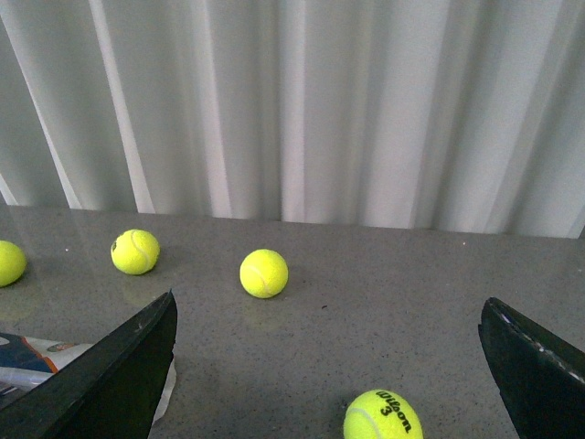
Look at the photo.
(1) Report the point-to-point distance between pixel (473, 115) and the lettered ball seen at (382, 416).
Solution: The distance is about 20 in.
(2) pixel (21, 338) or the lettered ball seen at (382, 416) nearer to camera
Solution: The lettered ball seen at (382, 416), I think.
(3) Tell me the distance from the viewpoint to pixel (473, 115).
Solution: Looks like 24 in.
